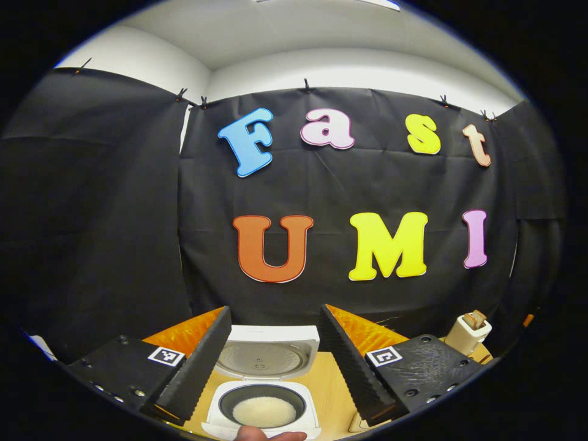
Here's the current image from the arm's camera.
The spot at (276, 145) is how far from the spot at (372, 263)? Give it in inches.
24.7 inches

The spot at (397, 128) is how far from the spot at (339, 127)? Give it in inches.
10.0 inches

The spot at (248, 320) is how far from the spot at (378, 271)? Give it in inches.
20.9 inches

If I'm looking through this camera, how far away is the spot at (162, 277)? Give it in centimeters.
57.7 centimeters

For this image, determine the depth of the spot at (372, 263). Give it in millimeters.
657 millimeters

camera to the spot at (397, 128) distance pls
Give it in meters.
0.649 meters

